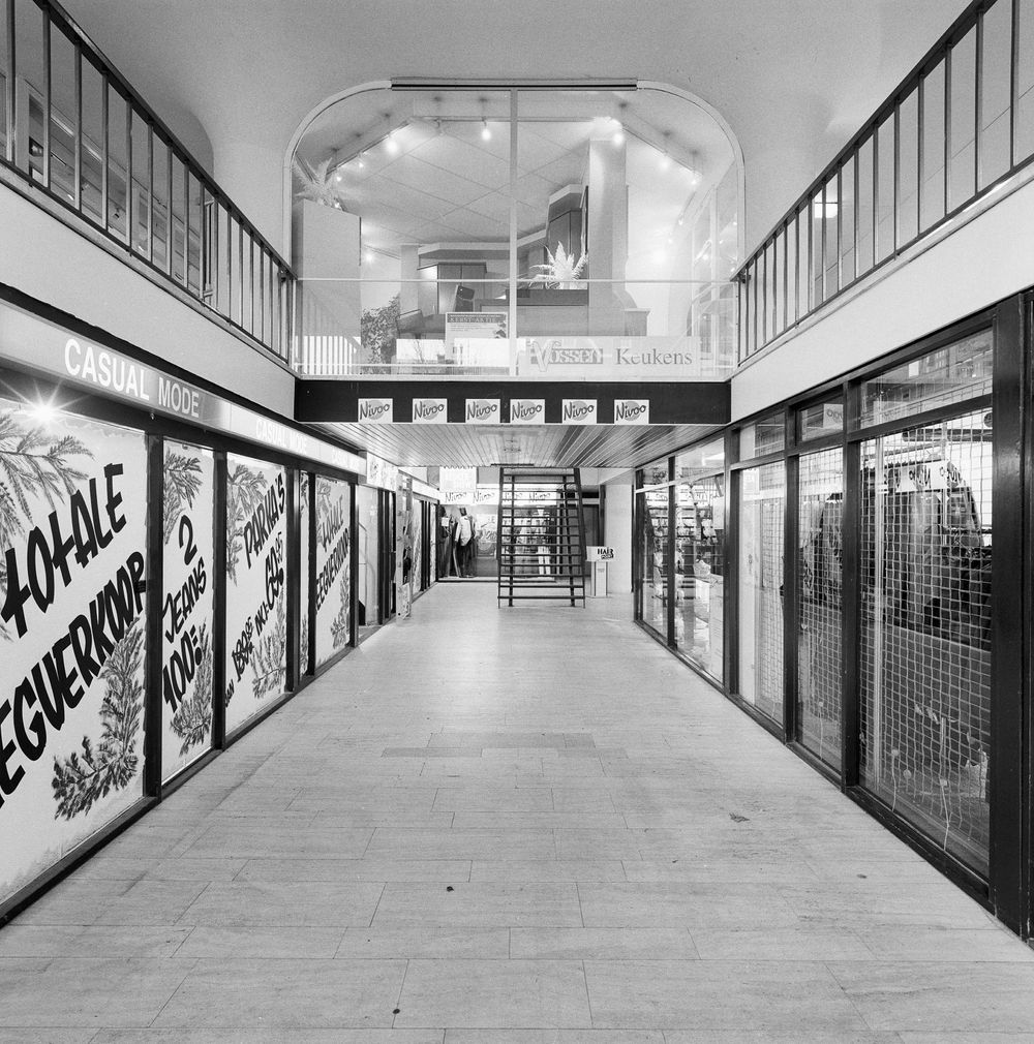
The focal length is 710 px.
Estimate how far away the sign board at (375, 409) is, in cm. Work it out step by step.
Edges: (357, 411), (393, 411)
True span ≈ 31.9 cm
Span in pixels = 393 - 357 = 36 px
Depth = focal length * true span / span in pixels = 710 * 31.9 / 36 = 629.1 cm
